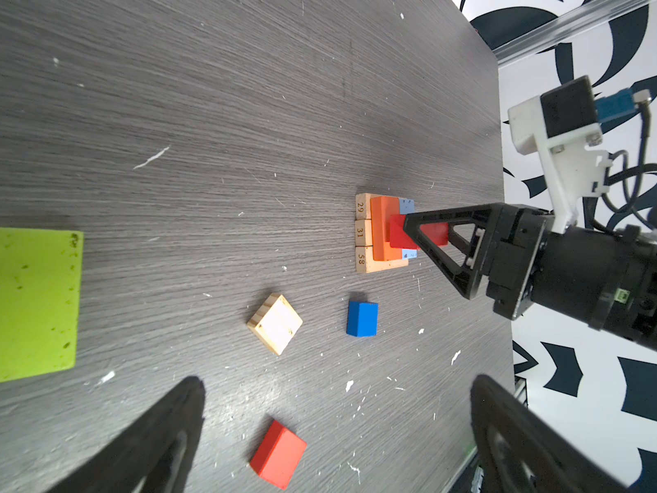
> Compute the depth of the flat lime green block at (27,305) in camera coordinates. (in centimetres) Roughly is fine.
Around 12 centimetres.
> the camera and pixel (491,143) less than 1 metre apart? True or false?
True.
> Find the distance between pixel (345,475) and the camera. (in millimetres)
Around 267 millimetres.
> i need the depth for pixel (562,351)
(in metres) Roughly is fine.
Around 0.60 metres.
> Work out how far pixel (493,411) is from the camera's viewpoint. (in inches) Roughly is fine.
Around 3 inches.
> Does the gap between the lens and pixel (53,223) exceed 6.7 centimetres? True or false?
True.
